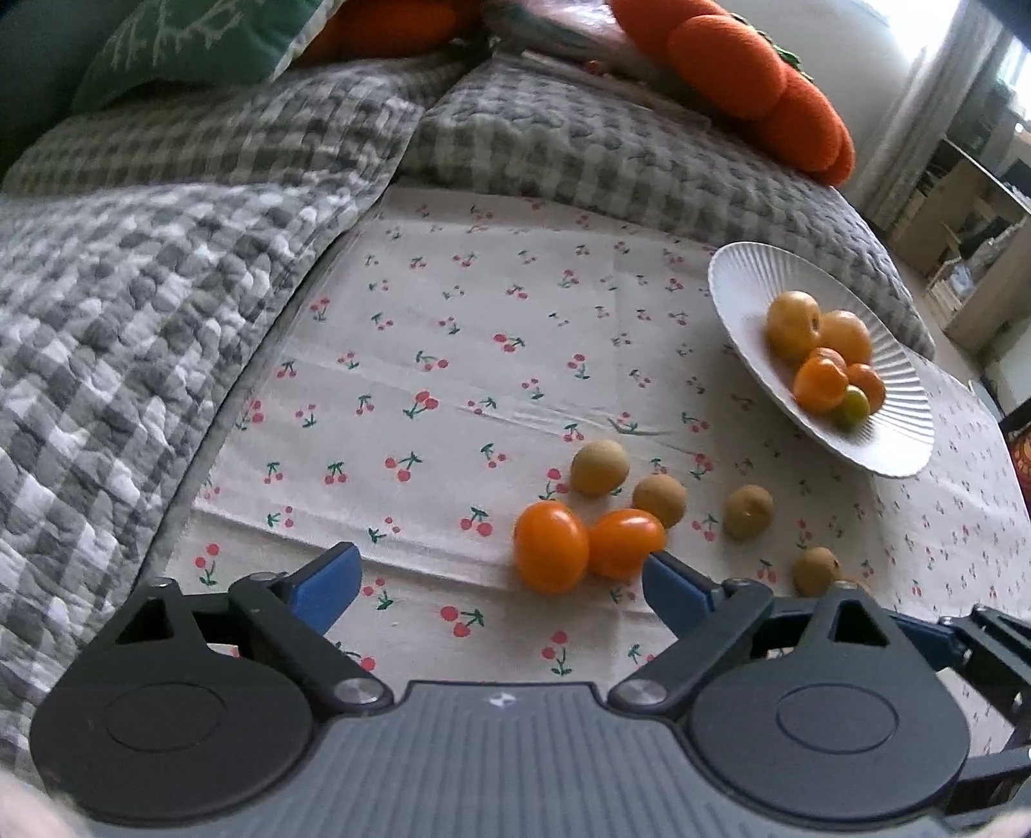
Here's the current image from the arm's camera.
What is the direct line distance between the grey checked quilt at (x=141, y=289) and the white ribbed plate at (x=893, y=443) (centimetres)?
About 46 cm

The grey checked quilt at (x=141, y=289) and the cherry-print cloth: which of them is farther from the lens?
The cherry-print cloth

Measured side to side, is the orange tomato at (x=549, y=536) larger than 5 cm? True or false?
False

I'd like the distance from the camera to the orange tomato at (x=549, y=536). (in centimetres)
About 18 cm

